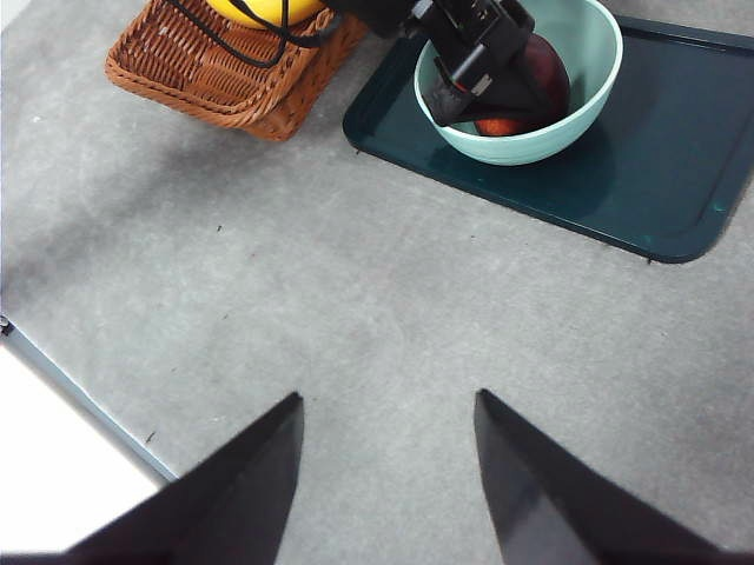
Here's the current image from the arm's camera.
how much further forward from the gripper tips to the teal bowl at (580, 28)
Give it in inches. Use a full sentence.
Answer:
The along-axis distance from the fingertips to the teal bowl at (580, 28) works out to 10.1 in.
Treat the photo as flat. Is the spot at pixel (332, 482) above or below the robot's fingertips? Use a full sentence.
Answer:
The spot at pixel (332, 482) appears below the robot's fingertips in the photo.
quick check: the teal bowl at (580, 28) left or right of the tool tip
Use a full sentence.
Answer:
Horizontally, the teal bowl at (580, 28) is offset from the gripper to the right.
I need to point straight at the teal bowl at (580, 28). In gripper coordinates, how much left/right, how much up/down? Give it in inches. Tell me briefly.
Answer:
The gripper should go 4.7 in right and 3.9 in up.
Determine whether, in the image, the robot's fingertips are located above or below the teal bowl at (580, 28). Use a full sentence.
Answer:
In the image, the robot's fingertips are below the teal bowl at (580, 28).
